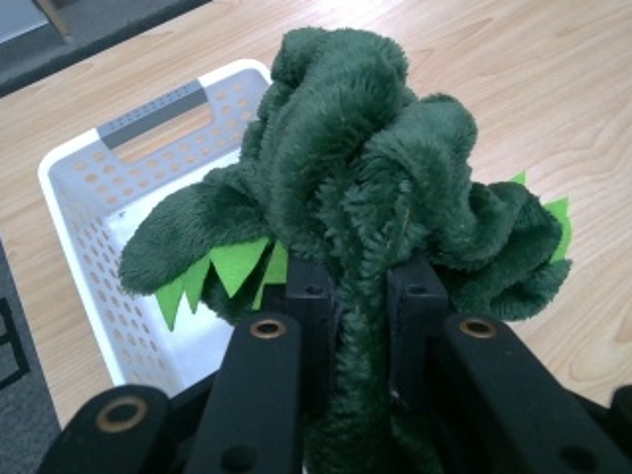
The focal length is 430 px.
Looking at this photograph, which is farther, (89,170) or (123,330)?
(89,170)

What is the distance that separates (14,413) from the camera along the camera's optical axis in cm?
84.7

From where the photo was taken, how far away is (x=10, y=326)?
91.4 centimetres

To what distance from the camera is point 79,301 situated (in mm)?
321

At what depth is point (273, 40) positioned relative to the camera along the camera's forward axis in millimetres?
418

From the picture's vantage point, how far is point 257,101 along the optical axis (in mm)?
333

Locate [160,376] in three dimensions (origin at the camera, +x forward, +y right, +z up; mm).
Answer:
(271, -99, -89)

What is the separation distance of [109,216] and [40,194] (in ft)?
0.247

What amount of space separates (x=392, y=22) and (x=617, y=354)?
342 mm

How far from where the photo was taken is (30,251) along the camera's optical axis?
338mm

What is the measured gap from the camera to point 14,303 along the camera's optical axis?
93.5 centimetres

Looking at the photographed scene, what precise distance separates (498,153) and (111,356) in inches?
12.62

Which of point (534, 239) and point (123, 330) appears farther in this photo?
point (123, 330)

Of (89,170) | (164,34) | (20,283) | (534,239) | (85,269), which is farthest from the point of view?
(164,34)

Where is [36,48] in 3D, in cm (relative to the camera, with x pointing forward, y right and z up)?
(119.7, -80.1, 54.1)

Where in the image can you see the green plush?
[380,168]

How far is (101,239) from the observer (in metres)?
0.309

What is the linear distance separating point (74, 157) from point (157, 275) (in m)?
0.225

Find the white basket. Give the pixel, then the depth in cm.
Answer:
[97,198], 32.3 cm
